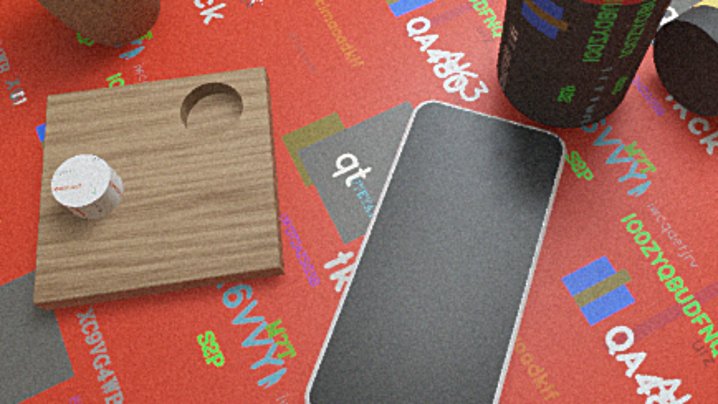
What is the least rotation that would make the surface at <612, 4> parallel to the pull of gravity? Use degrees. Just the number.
0
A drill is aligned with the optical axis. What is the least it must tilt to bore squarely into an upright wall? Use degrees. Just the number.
66
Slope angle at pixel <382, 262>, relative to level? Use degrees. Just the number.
0
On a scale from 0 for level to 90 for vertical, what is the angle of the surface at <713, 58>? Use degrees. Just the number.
90
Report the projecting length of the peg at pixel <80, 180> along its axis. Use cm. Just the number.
1.4
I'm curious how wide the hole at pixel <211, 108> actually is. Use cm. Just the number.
3.0
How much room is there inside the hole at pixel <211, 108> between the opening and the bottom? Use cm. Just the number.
1.0
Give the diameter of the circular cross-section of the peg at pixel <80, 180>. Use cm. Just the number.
2.5
